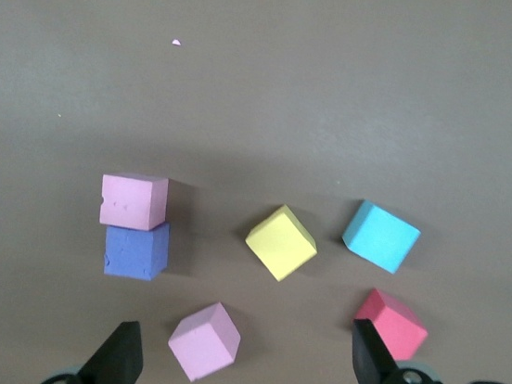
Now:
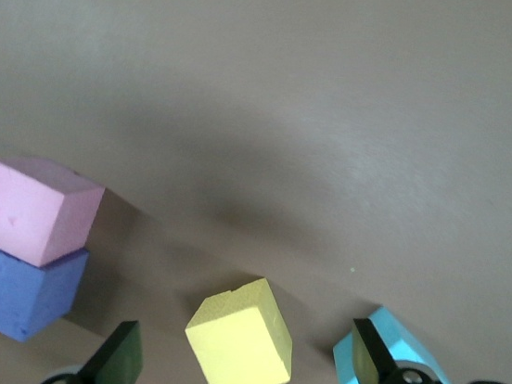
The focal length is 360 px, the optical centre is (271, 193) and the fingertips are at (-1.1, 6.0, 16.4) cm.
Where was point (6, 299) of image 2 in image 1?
[134, 256]
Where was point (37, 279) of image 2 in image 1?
[150, 238]
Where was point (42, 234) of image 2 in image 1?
[145, 209]
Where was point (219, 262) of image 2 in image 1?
[253, 203]
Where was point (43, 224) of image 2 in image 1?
[144, 204]
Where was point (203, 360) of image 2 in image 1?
[261, 256]
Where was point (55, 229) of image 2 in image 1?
[151, 205]
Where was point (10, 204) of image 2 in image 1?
[121, 197]
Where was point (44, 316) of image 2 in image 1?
[156, 265]
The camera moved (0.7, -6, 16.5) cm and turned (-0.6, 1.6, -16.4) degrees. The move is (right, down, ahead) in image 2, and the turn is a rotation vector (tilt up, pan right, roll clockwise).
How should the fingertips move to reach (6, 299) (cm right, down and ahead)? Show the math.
Same point in image 1: (134, 256)
Lens distortion: small
Corrected for the turn = (134, 256) rotated by (0.6, -1.6, 16.4) degrees = (111, 210)
Shift in x = 111 - 6 = 105 px
Pixels from centre = 111 - 271 = -160 px
Depth = (focal length * move right - pixels from centre * move ahead) / shift = (360 * 0.7 - (-160) * 16.5) / 105 = (252 - (-2640)) / 105 = 2892 / 105 = 27.5 cm
Right of the camera ~ -20.5 cm
Down from the camera ~ 8.2 cm
From the fingertips = (right, down, depth) - fingertips = (-20.5, 8.2, 27.5) - (-1.1, 6.0, 16.4) = (-19.4, 2.2, 11.1) cm
Is that point where the fingertips would close? no
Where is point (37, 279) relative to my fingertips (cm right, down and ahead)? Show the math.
Same point in image 1: (150, 238)
Lens distortion: small
Corrected for the turn = (150, 238) rotated by (0.6, -1.6, 16.4) degrees = (132, 197)
Shift in x = 132 - 37 = 95 px
Pixels from centre = 132 - 271 = -139 px
Depth = (focal length * move right - pixels from centre * move ahead) / shift = (360 * 0.7 - (-139) * 16.5) / 95 = (252 - (-2293.5)) / 95 = 2545.5 / 95 = 26.8 cm
Right of the camera ~ -17.6 cm
Down from the camera ~ 6.5 cm
From the fingertips = (right, down, depth) - fingertips = (-17.6, 6.5, 26.8) - (-1.1, 6.0, 16.4) = (-16.5, 0.5, 10.4) cm
Is that point where the fingertips would close? no
